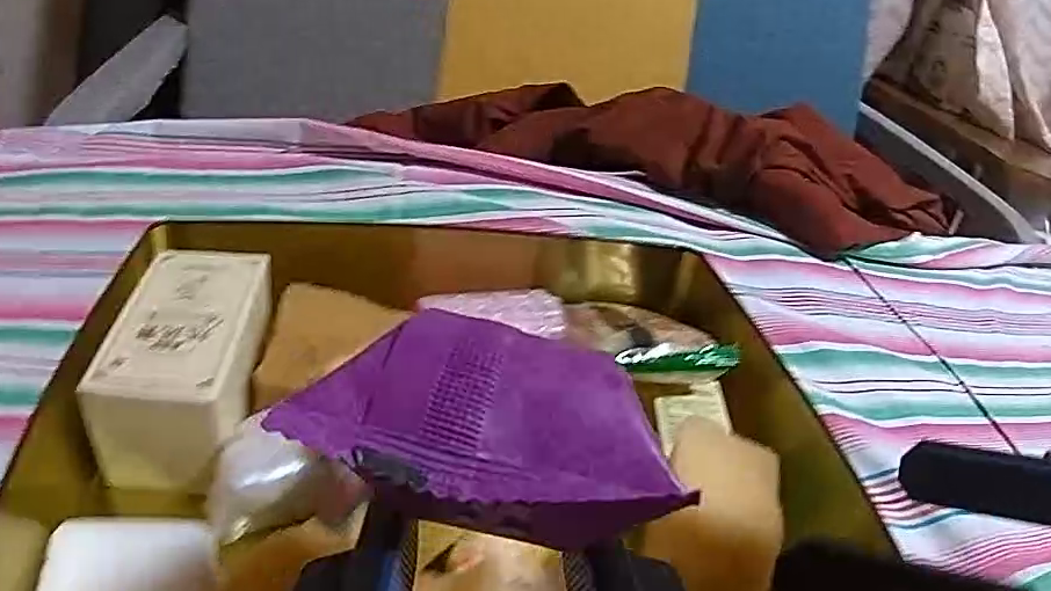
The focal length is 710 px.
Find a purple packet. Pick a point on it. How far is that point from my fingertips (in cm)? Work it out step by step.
Where the fingertips would meet: pixel (486, 495), depth: about 13.1 cm
Purple packet: pixel (475, 423), depth: about 9.1 cm
Ahead = object depth - fingertip depth = 9.1 - 13.1 = -4.0 cm
Right of the fingertips: about -0.1 cm
Down from the fingertips: about -2.0 cm
Straight-line distance = sqrt(ahead^2 + right^2 + down^2) = sqrt((-4.0)^2 + (-0.1)^2 + (-2.0)^2) = 4.5 cm
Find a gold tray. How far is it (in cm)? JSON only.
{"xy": [384, 261], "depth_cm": 34.0}
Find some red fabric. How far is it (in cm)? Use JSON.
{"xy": [783, 167], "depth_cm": 51.3}
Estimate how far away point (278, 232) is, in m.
0.324
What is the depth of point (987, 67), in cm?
112.0
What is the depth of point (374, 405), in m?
0.093
